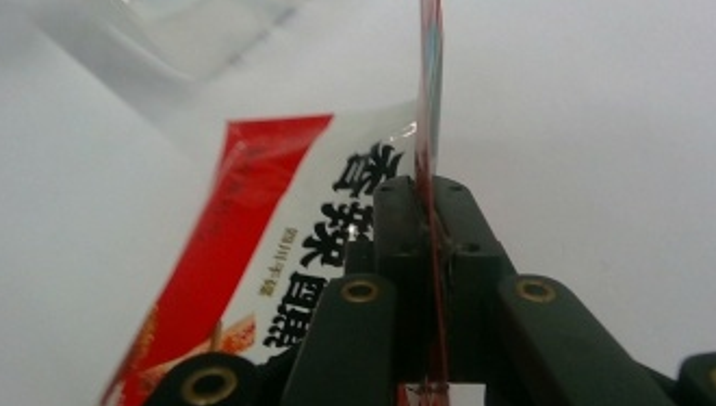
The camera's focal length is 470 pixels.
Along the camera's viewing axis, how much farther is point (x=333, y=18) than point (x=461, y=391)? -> Point (x=333, y=18) is more remote from the camera than point (x=461, y=391) by 120 millimetres.
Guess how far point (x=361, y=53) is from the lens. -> The depth at point (x=361, y=53) is 276 millimetres.
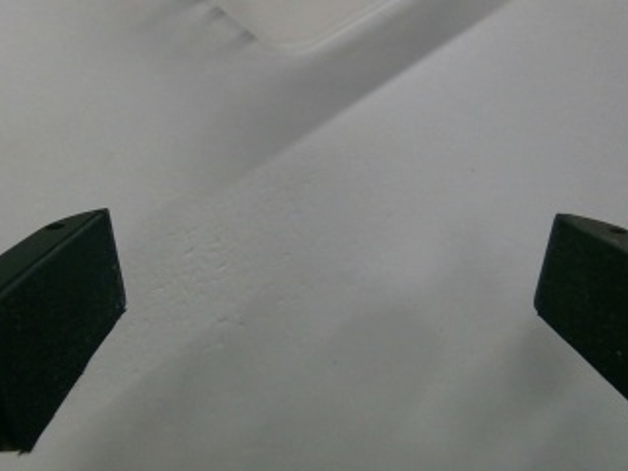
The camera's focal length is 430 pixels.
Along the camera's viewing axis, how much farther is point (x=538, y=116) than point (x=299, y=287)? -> Point (x=538, y=116) is more remote from the camera than point (x=299, y=287) by 26 millimetres.
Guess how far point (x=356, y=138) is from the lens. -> The depth at point (x=356, y=138) is 161 millimetres.
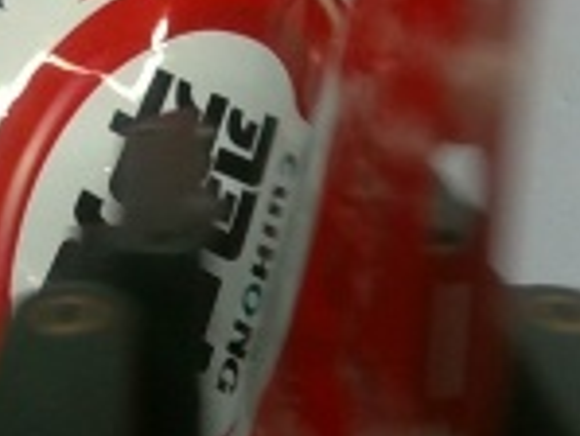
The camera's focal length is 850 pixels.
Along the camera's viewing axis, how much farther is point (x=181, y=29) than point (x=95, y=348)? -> Point (x=181, y=29) is more remote from the camera than point (x=95, y=348) by 58 millimetres.
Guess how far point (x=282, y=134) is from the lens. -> The depth at point (x=282, y=134) is 109 millimetres.
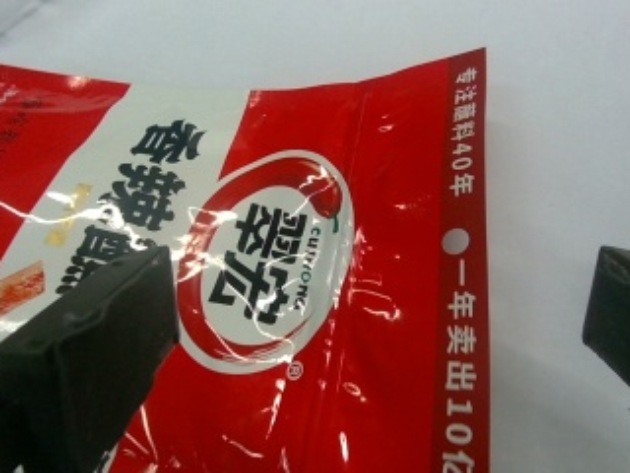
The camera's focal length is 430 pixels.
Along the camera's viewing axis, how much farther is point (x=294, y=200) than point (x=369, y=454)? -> Point (x=294, y=200) is more remote from the camera than point (x=369, y=454) by 51 millimetres.
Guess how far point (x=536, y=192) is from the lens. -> The depth at point (x=536, y=192) is 151 millimetres.
